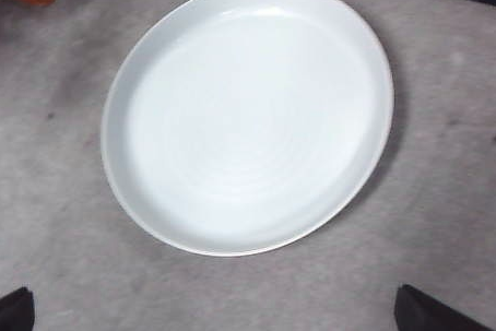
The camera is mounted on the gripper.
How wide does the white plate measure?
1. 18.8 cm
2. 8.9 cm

1

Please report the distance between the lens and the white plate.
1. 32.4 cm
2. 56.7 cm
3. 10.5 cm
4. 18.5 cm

1

